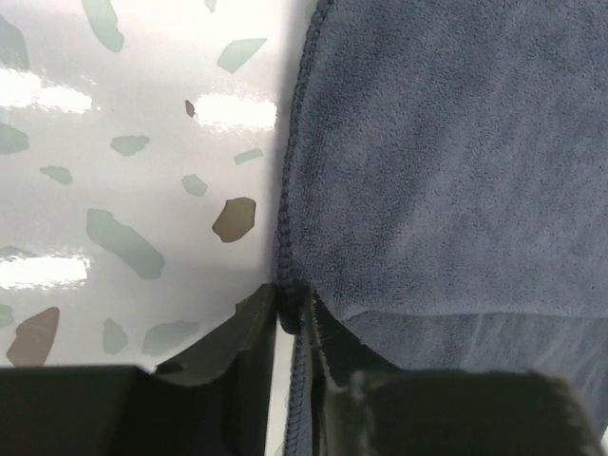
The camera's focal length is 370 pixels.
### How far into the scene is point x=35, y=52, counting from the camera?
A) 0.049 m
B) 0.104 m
B)

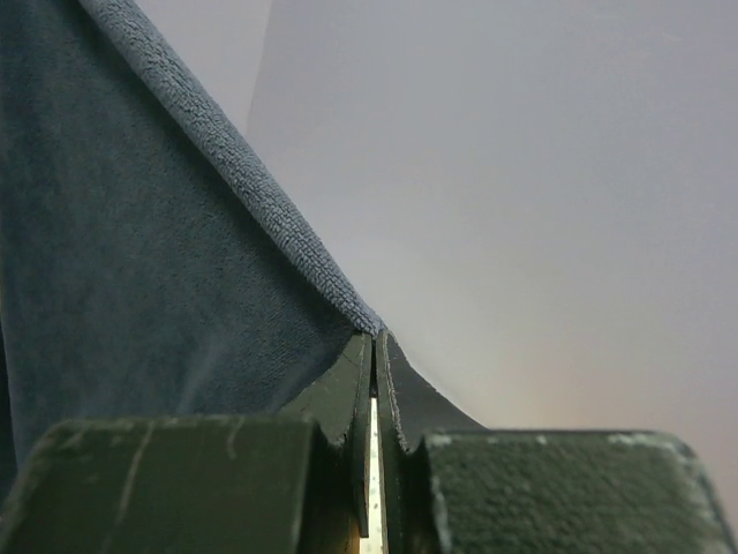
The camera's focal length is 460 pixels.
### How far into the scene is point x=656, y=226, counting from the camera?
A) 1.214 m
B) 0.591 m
B)

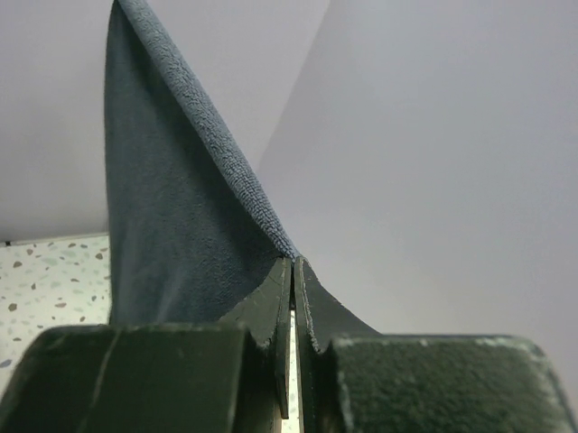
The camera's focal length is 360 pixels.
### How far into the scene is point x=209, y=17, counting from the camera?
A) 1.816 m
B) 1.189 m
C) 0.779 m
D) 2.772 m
C)

